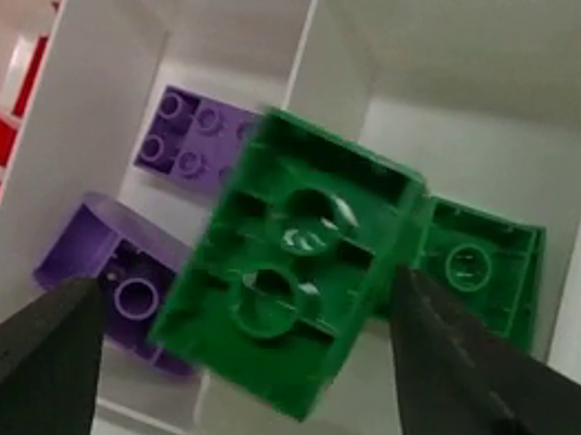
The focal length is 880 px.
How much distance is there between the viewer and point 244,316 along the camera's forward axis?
19.4 cm

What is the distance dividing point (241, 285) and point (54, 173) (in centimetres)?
11.4

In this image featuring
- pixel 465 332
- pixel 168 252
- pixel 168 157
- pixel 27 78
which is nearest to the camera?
pixel 465 332

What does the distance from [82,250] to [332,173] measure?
0.349ft

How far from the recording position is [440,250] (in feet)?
0.786

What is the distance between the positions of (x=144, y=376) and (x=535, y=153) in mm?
143

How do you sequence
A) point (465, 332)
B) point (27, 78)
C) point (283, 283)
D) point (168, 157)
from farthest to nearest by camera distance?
point (27, 78) > point (168, 157) > point (283, 283) > point (465, 332)

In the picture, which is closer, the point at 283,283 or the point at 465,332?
the point at 465,332

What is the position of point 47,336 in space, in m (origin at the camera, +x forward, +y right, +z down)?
(0.114, -0.032, 0.015)

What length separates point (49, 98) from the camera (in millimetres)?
274

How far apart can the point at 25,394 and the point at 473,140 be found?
0.205m

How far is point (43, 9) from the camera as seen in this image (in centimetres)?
34.3

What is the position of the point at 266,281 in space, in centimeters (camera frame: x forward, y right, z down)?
(19.7, -0.6, 1.4)

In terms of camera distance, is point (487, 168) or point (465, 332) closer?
point (465, 332)

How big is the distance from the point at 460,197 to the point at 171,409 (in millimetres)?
112

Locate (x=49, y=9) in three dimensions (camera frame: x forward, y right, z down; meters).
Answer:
(0.341, -0.095, -0.082)

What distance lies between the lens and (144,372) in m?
0.287

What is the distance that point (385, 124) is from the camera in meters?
0.293

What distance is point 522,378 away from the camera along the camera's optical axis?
9.6cm

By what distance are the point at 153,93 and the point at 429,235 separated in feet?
0.442

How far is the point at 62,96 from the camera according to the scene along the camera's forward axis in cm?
27.9

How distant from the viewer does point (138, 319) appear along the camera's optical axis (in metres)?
0.269
